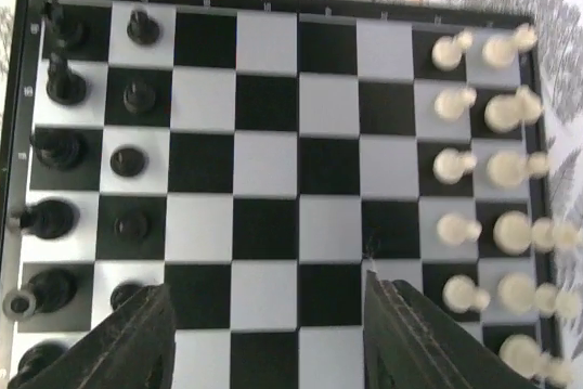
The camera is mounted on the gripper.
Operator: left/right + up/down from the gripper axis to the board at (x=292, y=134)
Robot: right by 0.5 cm, then down by 2.6 cm
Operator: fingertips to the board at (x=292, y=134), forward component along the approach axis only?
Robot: 14.5 cm
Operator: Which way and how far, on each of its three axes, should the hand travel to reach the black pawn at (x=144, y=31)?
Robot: left by 6.7 cm, then up by 2.4 cm, then forward by 15.5 cm
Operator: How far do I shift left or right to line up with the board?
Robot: right by 0.5 cm
